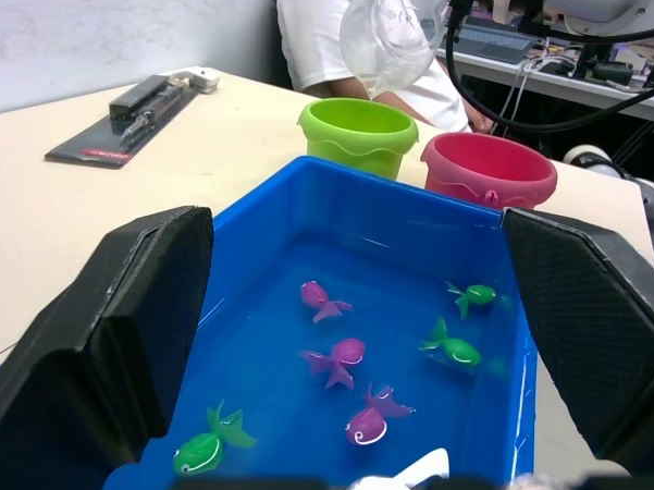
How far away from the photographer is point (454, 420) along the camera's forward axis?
0.755ft

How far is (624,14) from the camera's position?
27.9cm

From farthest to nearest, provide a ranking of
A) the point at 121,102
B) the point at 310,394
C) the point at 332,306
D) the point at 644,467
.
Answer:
1. the point at 121,102
2. the point at 332,306
3. the point at 310,394
4. the point at 644,467

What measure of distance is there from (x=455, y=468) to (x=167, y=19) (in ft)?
2.677

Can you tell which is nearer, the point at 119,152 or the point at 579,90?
the point at 119,152

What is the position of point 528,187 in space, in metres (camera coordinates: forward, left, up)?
(0.325, -0.154, 0.044)

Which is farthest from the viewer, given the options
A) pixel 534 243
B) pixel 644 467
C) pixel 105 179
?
pixel 105 179

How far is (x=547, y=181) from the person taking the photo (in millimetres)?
331

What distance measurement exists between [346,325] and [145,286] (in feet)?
0.756

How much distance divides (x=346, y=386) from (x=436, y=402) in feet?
0.168

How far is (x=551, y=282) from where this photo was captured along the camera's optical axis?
3.06 inches

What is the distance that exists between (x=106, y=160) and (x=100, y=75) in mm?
318

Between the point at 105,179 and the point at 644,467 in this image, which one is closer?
the point at 644,467

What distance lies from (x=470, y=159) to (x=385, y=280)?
165mm

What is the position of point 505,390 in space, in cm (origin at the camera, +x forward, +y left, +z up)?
(18.5, -7.8, -6.3)

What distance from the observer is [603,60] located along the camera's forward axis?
1147mm

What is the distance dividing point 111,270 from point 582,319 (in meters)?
0.074

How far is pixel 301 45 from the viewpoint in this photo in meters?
0.838

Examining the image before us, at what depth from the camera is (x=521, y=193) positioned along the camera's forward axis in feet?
1.063

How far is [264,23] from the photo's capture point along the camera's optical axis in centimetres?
93.9

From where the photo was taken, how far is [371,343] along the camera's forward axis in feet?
0.892

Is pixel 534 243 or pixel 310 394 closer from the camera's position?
pixel 534 243

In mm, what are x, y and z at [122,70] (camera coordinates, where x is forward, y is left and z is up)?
(722, 350, 299)
